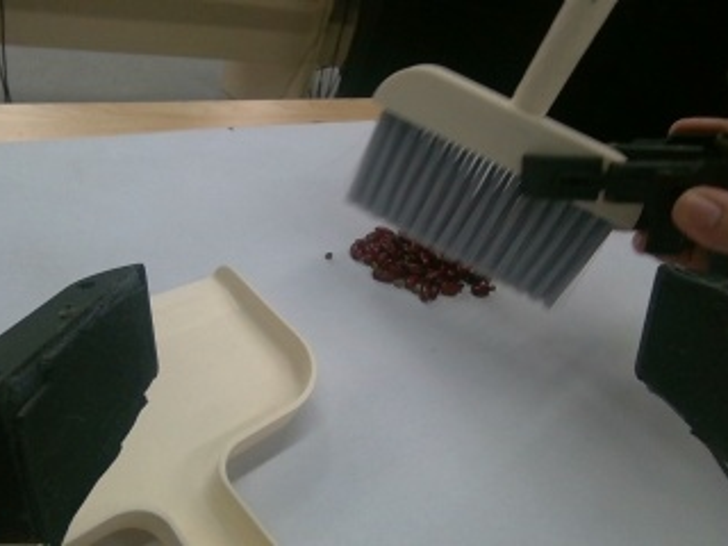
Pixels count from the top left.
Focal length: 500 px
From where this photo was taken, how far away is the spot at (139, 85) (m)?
approx. 1.59 meters
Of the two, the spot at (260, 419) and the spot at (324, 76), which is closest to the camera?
the spot at (260, 419)
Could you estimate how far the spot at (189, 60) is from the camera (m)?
approx. 1.60 meters
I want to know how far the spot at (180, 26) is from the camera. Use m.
approx. 1.49 meters
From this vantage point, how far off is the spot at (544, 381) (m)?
approx. 0.31 meters
